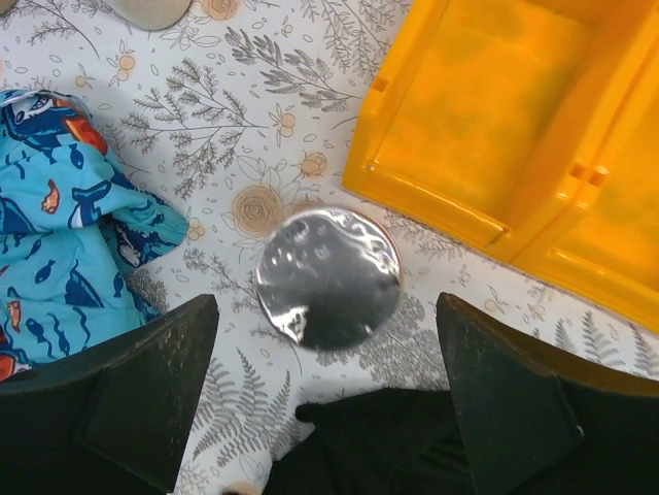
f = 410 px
1. Measure the sideways offset of the black cloth at (x=387, y=440) from the jaws. Give it in m.
0.039 metres right
2. how far in front of the tool tip is the silver-lidded jar at (x=327, y=270), along the approach
Give it in m.
0.011 metres
